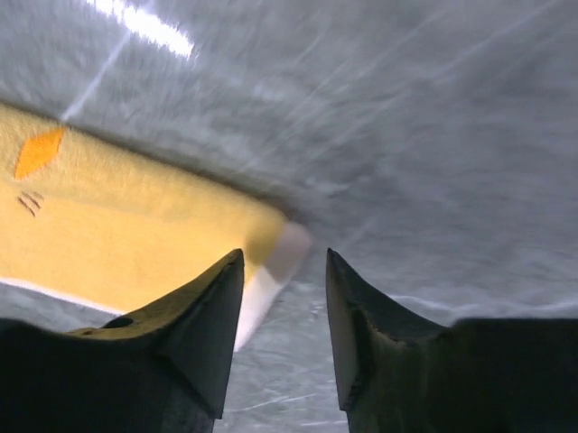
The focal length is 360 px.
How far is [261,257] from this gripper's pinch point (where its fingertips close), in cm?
2.8

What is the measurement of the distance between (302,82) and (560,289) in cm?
16.3

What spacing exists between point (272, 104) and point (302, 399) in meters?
0.230

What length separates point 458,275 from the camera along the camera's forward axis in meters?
0.177

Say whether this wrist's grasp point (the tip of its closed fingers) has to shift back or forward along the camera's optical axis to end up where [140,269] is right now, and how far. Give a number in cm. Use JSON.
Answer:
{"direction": "forward", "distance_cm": 3.5}

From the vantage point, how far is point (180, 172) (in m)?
0.154

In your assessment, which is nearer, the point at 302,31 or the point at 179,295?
the point at 179,295

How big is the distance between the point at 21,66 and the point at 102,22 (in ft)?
0.135

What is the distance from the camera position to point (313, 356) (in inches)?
9.22

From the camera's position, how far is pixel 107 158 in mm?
147

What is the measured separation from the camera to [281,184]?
155 millimetres

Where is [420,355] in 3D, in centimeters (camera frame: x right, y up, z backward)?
(1.6, -1.8, -4.4)

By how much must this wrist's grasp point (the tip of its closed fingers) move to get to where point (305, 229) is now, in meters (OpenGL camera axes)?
(0.010, 0.011, -0.019)

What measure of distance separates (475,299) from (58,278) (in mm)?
227

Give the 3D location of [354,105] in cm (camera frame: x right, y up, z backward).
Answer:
(2.1, 4.0, -13.1)

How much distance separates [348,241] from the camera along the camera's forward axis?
0.559 ft

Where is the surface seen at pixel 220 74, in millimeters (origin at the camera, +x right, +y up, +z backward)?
(-27, 51, -128)

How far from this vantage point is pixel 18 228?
17.6 cm

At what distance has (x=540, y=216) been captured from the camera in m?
0.152

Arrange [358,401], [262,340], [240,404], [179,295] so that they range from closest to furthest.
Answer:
[358,401] → [179,295] → [262,340] → [240,404]

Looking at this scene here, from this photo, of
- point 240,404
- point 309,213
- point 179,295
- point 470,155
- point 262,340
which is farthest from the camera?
point 240,404

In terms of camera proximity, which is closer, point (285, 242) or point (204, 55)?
point (204, 55)

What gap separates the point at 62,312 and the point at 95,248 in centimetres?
9.1

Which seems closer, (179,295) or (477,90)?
(179,295)

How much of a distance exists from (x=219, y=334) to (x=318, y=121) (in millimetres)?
83

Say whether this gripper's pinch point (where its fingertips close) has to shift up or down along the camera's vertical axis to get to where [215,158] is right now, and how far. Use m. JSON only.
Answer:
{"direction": "up", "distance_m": 0.042}

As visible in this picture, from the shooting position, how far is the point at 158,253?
6.95 inches
